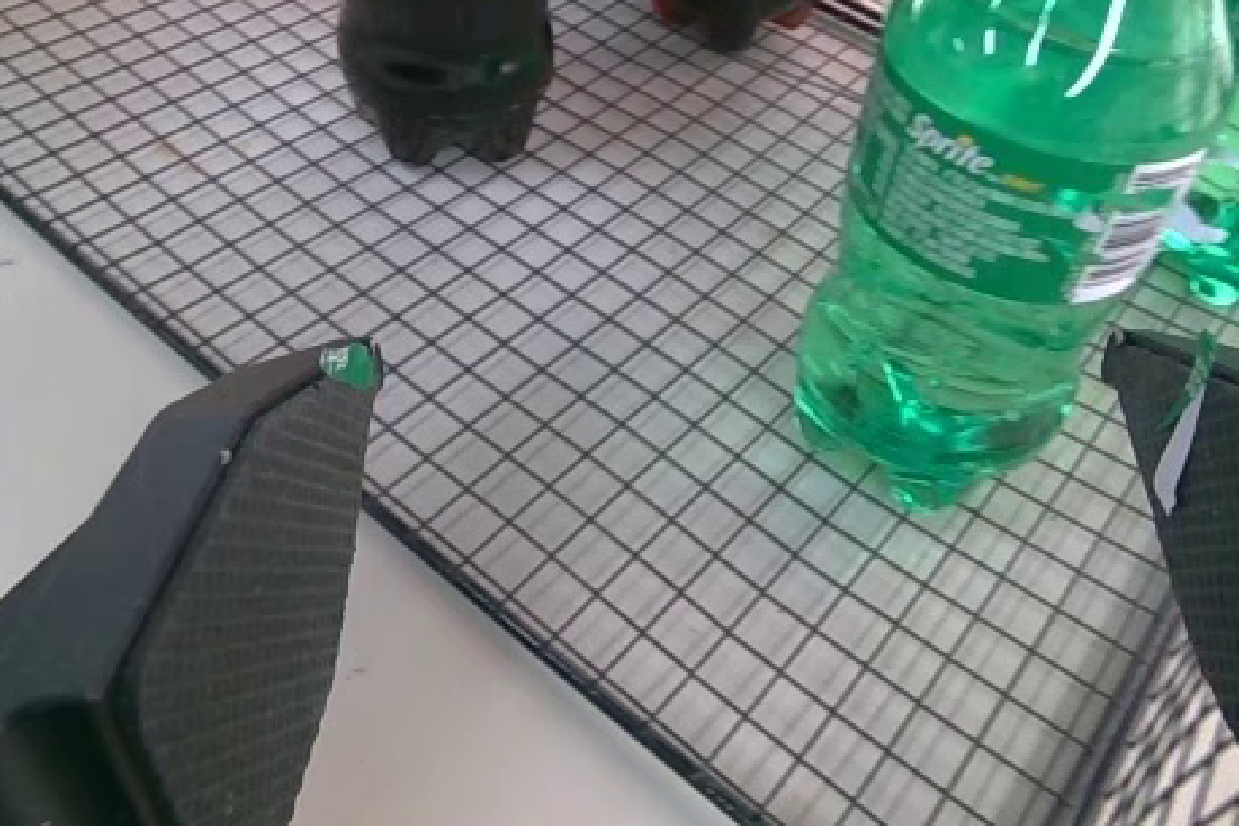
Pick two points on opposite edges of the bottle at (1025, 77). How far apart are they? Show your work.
Physical span ≈ 5.8 cm
Endpoints: (892, 9), (1199, 167)
Span in pixels = √((1199 − 892)² + (167 − 9)²) = 345 px
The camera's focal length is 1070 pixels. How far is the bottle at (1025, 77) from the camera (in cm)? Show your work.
Depth = focal length × physical span ÷ span in pixels = 1070 × 5.8 ÷ 345 = 18.0 cm
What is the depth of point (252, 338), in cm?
26.5
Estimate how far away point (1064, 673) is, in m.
0.228
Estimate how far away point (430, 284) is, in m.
0.287
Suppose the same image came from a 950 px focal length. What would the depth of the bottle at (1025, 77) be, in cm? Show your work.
Depth = focal length × physical span ÷ span in pixels = 950 × 5.8 ÷ 345 = 16.0 cm
